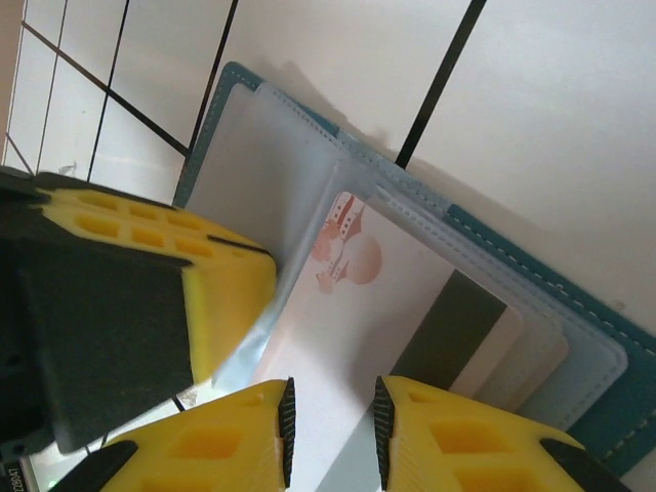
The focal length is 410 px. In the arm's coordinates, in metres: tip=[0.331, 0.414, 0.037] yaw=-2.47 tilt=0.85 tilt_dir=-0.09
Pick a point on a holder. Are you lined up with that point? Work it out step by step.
Holder: pixel (605, 410)
Spot straight below the gripper: (361, 390)
Error right in the image ≈ 0.050 m
Error up in the image ≈ 0.002 m
Image right, in the arm's axes = (cos(yaw), sin(yaw)) = (cos(-2.47), sin(-2.47)) = (-0.783, -0.622)
Image up, in the arm's axes = (-sin(yaw), cos(yaw)) = (0.622, -0.783)
Move = error right × image right + error up × image up = 0.050 × (-0.783, -0.622) + 0.002 × (0.622, -0.783) = (-0.038, -0.033) m
New position = tip + move = (0.331, 0.414) + (-0.038, -0.033) = (0.293, 0.381) m
Length of the move = √((-0.038)² + (-0.033)²) = 0.050 m
Lined up (within 0.02 m)? 0.050 ≥ 0.02, so no
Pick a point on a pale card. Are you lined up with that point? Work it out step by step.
Pale card: pixel (379, 297)
Spot straight below the gripper: (361, 390)
Error right in the image ≈ 0.007 m
Error up in the image ≈ 0.024 m
Image right, in the arm's axes = (cos(yaw), sin(yaw)) = (cos(-2.47), sin(-2.47)) = (-0.783, -0.622)
Image up, in the arm's axes = (-sin(yaw), cos(yaw)) = (0.622, -0.783)
Move = error right × image right + error up × image up = 0.007 × (-0.783, -0.622) + 0.024 × (0.622, -0.783) = (0.009, -0.023) m
New position = tip + move = (0.331, 0.414) + (0.009, -0.023) = (0.340, 0.391) m
Length of the move = √(0.009² + (-0.023)²) = 0.025 m
Lined up (within 0.02 m)? 0.025 ≥ 0.02, so no
